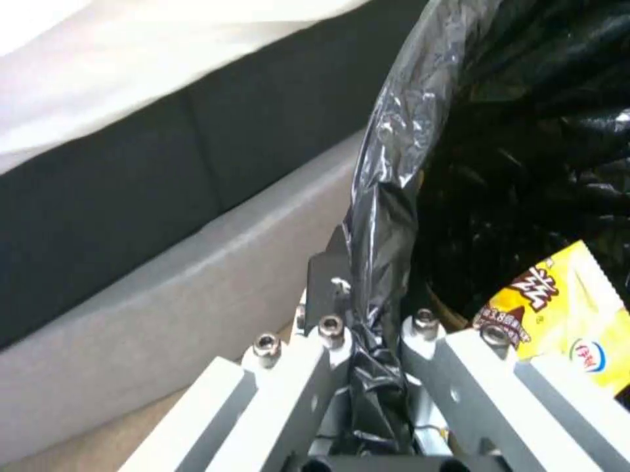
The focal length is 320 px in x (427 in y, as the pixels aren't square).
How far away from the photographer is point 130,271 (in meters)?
0.349

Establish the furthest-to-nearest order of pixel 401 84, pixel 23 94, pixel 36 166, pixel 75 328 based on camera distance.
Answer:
pixel 75 328, pixel 36 166, pixel 23 94, pixel 401 84

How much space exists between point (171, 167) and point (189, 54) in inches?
3.94

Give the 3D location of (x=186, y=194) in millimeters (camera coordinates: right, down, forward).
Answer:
(-137, -37, 349)

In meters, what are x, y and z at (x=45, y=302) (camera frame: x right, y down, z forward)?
(-0.261, 0.046, 0.311)

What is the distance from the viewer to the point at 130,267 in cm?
34.5

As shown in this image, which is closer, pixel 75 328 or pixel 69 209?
pixel 69 209

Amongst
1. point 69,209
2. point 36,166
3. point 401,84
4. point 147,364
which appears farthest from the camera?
point 147,364

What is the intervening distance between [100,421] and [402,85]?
515 mm

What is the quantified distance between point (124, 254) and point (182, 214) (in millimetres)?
66

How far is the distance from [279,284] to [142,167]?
0.211 meters

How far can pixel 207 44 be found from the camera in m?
0.265

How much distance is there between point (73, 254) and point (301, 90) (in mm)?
267

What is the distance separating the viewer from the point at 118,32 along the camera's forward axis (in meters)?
0.215

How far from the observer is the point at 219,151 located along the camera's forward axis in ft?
1.147

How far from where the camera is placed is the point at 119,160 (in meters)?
0.294

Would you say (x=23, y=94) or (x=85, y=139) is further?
(x=85, y=139)

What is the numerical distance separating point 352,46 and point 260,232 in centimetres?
20.0

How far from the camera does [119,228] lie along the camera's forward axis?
1.052 feet

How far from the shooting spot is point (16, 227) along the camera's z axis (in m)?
0.268

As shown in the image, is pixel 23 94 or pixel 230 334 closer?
pixel 23 94

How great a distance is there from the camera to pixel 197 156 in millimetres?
339

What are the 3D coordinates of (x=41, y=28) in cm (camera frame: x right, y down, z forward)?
(-16.2, -9.5, 18.9)
